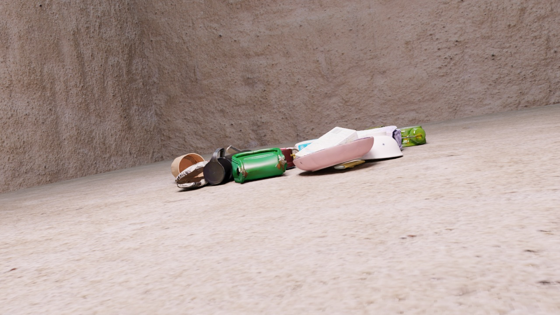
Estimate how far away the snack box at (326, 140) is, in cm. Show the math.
Opposite edges: (295, 154), (357, 135)
Physical size parallel to the image plane ≈ 17.5 cm
Apparent size = √((357 − 295)² + (154 − 135)²) = 65 px
Focal length ≈ 400 px
Distance from the camera = focal length × physical size ÷ apparent size = 400 × 17.5 ÷ 65 = 107.7 cm
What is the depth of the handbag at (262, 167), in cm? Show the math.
Opposite edges: (232, 171), (285, 160)
Physical size parallel to the image plane ≈ 13.4 cm
Apparent size = √((285 − 232)² + (171 − 160)²) = 54 px
Distance from the camera = focal length × physical size ÷ apparent size = 400 × 13.4 ÷ 54 = 99.3 cm
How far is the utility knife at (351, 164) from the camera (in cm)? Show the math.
Opposite edges: (334, 168), (365, 161)
Physical size parallel to the image plane ≈ 7.2 cm
Apparent size = √((365 − 334)² + (168 − 161)²) = 32 px
Distance from the camera = focal length × physical size ÷ apparent size = 400 × 7.2 ÷ 32 = 90.0 cm
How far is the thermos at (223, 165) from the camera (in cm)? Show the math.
Opposite edges: (235, 147), (209, 184)
Physical size parallel to the image plane ≈ 12.2 cm
Apparent size = √((235 − 209)² + (184 − 147)²) = 45 px
Distance from the camera = focal length × physical size ÷ apparent size = 400 × 12.2 ÷ 45 = 108.4 cm
